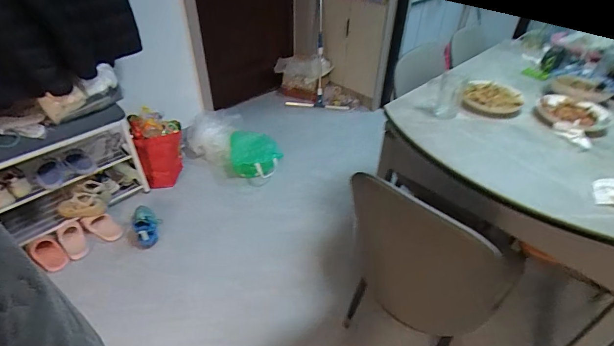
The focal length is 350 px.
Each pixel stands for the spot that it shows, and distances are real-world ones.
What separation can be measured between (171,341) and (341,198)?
1.032 m

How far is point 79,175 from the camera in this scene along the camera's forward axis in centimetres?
155.2

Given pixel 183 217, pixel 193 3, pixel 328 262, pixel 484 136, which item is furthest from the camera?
pixel 193 3

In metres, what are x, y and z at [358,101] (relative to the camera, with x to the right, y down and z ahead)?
(0.382, -0.527, 2.561)

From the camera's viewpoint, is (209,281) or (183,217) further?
(183,217)

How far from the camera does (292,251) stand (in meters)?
1.664

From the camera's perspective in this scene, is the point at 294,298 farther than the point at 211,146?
No

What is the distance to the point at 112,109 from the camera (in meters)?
1.587

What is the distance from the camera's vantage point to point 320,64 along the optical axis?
244.7cm

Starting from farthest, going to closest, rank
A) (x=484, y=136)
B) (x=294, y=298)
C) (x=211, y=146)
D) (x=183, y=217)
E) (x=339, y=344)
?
(x=211, y=146) > (x=183, y=217) > (x=294, y=298) > (x=339, y=344) > (x=484, y=136)

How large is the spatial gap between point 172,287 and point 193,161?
2.619ft

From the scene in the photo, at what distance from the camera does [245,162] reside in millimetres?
1931

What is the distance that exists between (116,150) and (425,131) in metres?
1.532

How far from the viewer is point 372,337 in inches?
50.20

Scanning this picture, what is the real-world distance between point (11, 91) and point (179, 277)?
3.240 ft

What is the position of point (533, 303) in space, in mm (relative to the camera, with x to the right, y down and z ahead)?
(818, 471, 1250)

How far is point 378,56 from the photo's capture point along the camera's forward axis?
2.314 m

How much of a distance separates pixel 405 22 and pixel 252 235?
1.829 metres

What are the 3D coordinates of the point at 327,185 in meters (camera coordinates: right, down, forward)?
(0.117, 0.073, 1.948)

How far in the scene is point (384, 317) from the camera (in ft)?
4.399

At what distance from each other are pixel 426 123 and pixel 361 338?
0.812m

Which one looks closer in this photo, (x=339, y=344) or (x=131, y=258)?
(x=339, y=344)

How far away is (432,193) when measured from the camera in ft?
3.547
